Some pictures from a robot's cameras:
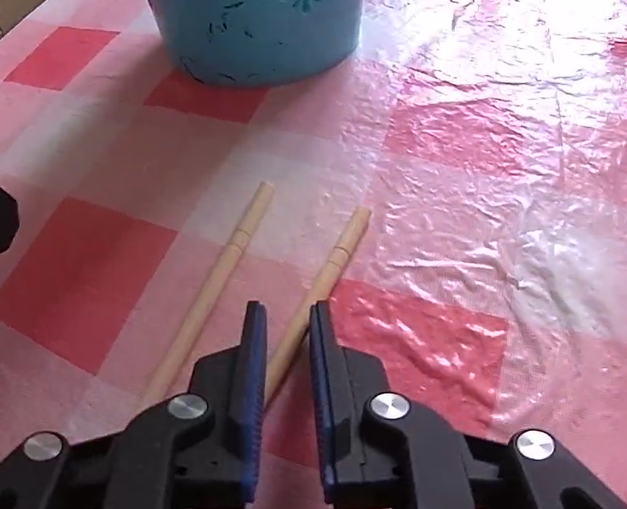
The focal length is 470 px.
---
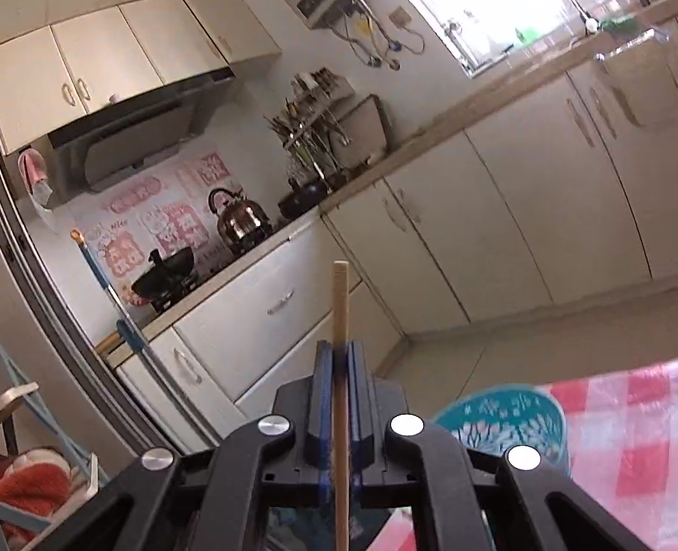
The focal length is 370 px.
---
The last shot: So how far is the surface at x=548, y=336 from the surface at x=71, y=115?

200.9cm.

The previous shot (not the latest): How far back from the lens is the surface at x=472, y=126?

17.7cm.

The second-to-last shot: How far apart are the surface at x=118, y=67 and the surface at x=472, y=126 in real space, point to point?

17.6cm.

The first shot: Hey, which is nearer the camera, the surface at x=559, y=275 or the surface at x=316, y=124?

The surface at x=559, y=275.

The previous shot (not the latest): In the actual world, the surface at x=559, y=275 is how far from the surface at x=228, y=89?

15.6cm.

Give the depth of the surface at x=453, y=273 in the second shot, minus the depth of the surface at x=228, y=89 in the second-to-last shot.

115.2cm.

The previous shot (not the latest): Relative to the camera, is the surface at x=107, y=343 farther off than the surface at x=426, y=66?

No.

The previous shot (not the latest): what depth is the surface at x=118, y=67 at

21.3cm.

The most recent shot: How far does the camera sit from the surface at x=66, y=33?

112.0cm.

